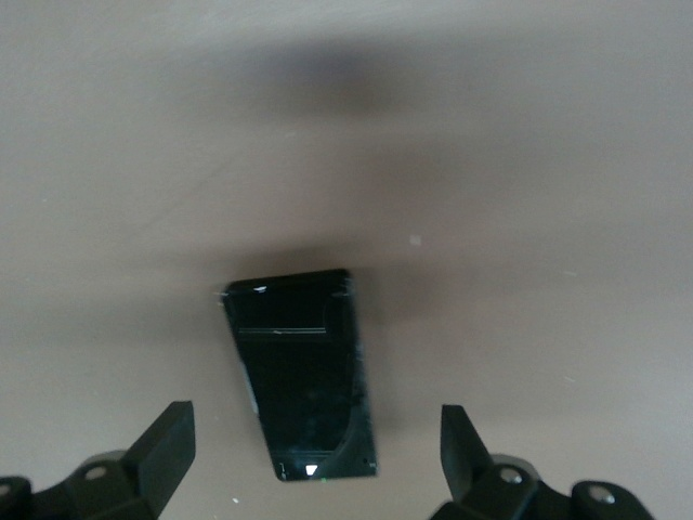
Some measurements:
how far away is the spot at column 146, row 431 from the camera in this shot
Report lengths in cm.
approx. 12.6 centimetres
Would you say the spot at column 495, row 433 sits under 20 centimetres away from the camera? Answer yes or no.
no
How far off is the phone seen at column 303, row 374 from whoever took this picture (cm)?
approx. 24.9 centimetres
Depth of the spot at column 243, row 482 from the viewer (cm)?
approx. 30.6 centimetres
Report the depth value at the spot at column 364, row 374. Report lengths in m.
approx. 0.259 metres
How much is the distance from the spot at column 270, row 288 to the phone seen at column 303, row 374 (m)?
approx. 0.060 metres
